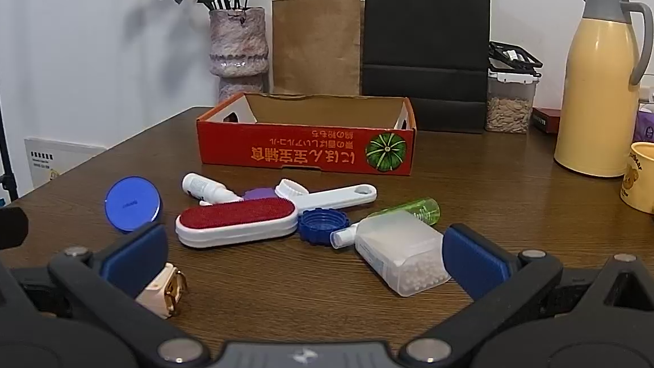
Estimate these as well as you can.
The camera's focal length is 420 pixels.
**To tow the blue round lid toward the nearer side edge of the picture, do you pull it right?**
No

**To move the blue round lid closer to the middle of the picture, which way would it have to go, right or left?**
Right

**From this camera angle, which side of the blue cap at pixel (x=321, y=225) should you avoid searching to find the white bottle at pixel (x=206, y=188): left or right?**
Right

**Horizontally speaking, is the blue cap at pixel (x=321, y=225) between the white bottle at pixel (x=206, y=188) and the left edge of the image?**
No

